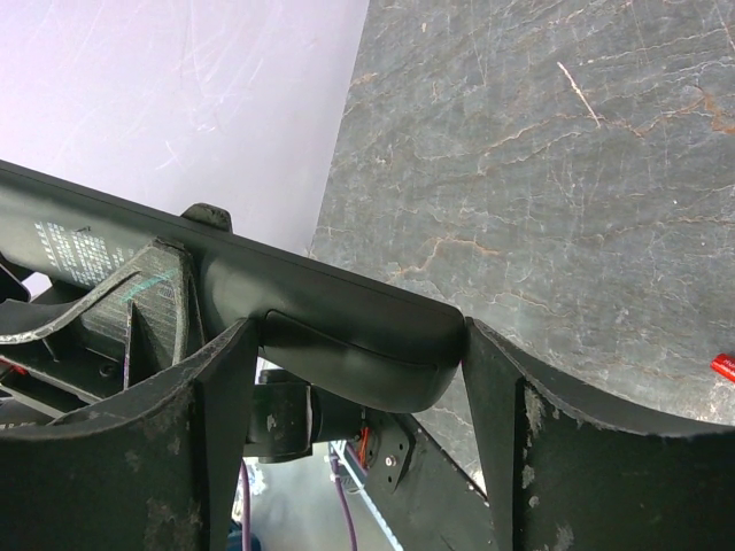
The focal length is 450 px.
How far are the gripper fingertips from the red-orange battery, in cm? Estimated at 19.9cm.
